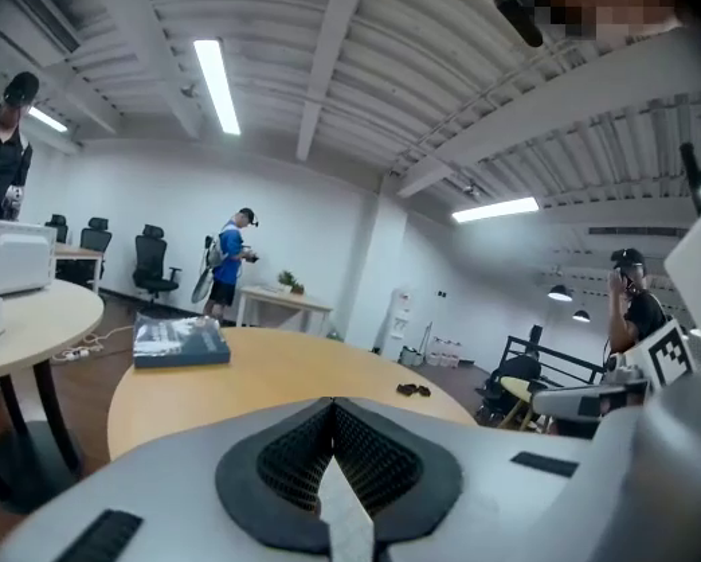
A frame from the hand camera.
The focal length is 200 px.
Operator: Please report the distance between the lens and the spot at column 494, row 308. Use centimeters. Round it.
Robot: 437 centimeters
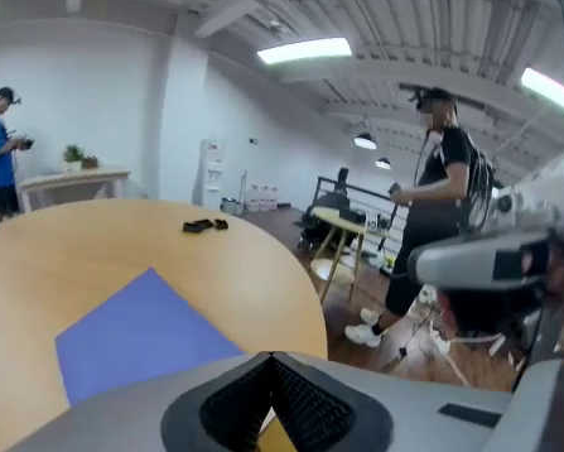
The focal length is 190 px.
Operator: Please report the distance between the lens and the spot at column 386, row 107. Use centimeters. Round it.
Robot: 389 centimeters
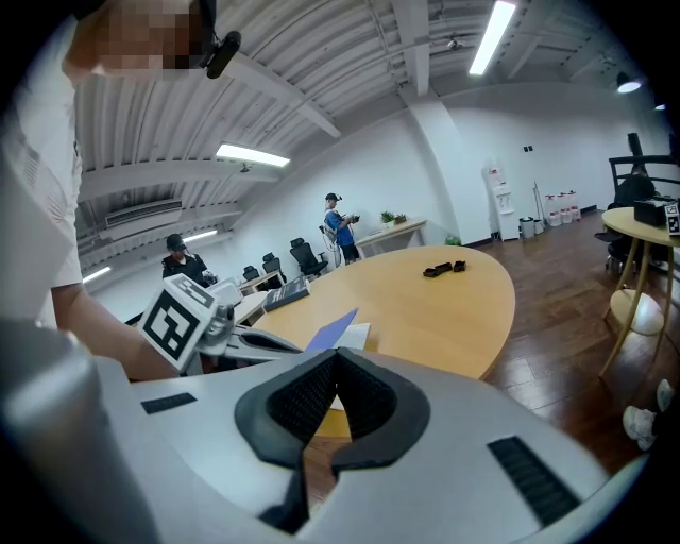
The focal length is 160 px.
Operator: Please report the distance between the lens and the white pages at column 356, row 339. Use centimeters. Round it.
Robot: 34 centimeters
